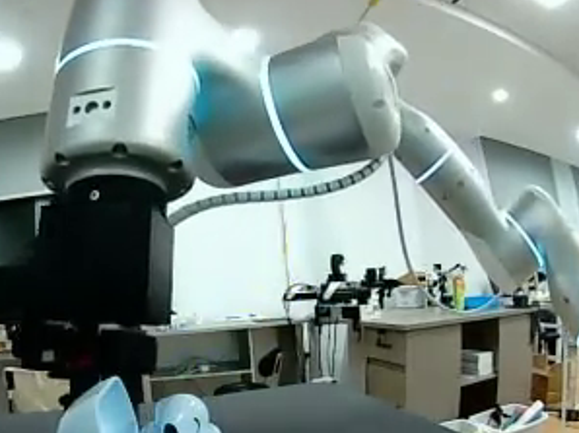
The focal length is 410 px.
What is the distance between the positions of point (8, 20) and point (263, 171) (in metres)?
2.170

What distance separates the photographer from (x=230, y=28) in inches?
88.14

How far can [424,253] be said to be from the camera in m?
3.429

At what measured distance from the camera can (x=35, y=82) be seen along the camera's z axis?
229.7 cm

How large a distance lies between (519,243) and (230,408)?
547mm

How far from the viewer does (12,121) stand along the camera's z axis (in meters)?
2.723

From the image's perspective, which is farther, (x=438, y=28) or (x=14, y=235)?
(x=14, y=235)

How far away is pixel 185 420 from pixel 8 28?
2404 mm

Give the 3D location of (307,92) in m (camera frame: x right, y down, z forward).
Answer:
(0.016, -0.087, 0.279)

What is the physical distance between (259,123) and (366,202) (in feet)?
10.217

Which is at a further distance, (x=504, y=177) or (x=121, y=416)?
(x=504, y=177)

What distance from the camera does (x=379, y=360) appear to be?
192.2cm

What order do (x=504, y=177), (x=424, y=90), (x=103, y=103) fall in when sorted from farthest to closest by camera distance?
(x=504, y=177)
(x=424, y=90)
(x=103, y=103)

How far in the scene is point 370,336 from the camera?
203.4cm

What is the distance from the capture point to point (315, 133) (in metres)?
0.287

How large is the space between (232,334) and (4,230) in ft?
6.425

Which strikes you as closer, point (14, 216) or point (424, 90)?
point (14, 216)

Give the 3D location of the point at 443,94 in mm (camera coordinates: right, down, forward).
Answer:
(1328, -1067, 3184)

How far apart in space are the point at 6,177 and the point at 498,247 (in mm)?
3230

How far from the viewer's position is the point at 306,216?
10.427 ft

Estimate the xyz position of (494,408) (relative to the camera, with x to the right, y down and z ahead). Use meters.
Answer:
(1.174, 0.914, 1.847)

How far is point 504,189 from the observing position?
4.102 meters

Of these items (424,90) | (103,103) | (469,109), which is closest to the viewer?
(103,103)
